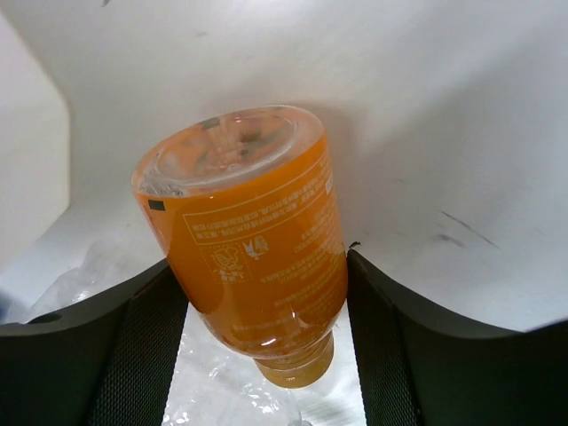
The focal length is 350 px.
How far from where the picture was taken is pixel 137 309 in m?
0.096

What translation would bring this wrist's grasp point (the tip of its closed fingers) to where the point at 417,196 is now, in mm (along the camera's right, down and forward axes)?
(66, -26, 7)

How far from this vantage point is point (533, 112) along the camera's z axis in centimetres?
12.9

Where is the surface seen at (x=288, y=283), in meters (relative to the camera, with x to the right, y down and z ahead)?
(0.001, 0.020, 0.104)

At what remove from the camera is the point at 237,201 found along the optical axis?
3.60 inches

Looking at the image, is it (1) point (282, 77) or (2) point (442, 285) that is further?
(2) point (442, 285)

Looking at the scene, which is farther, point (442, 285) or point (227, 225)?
point (442, 285)

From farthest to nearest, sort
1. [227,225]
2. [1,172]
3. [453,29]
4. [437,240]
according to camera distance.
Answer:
1. [1,172]
2. [437,240]
3. [453,29]
4. [227,225]

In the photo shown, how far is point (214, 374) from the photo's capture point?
0.294 ft

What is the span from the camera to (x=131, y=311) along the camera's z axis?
0.307ft

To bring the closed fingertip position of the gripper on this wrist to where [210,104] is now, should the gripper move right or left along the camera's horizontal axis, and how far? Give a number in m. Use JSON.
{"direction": "left", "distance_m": 0.025}

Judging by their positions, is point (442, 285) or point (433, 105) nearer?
point (433, 105)

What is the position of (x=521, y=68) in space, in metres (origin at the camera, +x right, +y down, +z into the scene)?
(0.085, -0.053, 0.123)

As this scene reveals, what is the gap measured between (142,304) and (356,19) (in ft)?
0.391

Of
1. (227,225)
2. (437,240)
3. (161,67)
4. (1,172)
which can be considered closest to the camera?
(227,225)

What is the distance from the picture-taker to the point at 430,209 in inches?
6.24

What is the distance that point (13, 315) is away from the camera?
0.267 metres

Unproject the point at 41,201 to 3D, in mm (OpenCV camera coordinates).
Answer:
(-140, -9, 198)

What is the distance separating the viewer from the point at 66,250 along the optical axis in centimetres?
21.6

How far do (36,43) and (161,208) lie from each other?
11.4cm

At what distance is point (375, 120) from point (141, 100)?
0.102m

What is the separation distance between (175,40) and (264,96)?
4.1 cm

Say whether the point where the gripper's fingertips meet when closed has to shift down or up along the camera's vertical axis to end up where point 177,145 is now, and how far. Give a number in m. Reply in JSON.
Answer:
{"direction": "up", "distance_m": 0.045}

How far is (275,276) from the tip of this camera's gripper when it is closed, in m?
0.047

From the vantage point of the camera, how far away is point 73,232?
206 mm

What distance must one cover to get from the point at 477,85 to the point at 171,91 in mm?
123

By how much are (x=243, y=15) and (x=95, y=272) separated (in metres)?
0.180
